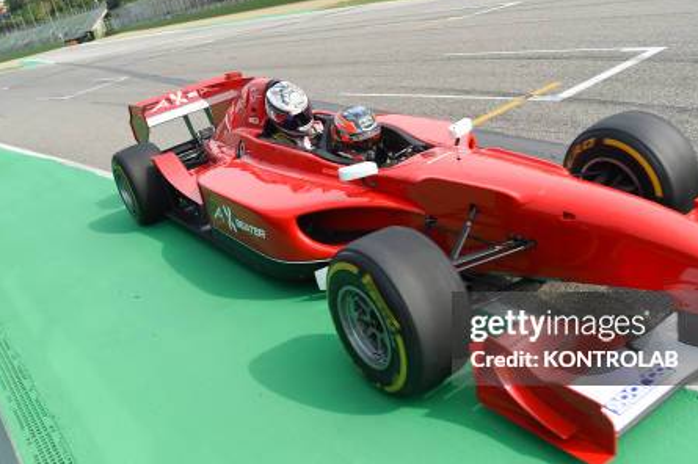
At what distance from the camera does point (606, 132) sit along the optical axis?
13.6ft

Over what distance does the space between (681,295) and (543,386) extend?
0.77 meters

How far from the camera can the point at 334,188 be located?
454 cm

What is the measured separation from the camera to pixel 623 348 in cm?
317

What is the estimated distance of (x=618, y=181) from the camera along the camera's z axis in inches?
168

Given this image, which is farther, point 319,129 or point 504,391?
point 319,129

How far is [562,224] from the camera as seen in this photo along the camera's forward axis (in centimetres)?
338

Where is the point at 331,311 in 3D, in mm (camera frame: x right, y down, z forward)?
(-93, 431, 3661)

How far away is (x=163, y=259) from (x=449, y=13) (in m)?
14.6

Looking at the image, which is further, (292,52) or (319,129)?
(292,52)

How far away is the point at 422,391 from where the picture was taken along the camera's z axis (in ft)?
10.7

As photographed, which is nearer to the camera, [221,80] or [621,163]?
[621,163]

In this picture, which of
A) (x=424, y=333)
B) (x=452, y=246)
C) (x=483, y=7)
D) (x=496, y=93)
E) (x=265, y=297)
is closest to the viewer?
(x=424, y=333)

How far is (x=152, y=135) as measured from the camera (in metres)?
10.9

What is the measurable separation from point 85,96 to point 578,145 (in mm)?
17623

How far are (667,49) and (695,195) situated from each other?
640cm

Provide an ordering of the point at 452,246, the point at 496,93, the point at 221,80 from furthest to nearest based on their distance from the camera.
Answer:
the point at 496,93 → the point at 221,80 → the point at 452,246

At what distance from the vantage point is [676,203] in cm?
396

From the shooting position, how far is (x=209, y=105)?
24.9ft

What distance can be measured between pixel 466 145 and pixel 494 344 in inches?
68.7

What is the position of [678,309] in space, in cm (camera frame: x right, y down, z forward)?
(155, 37, 312)

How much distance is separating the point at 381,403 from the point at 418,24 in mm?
15601

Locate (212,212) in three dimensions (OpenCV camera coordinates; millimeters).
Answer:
(-1087, -156, 5388)
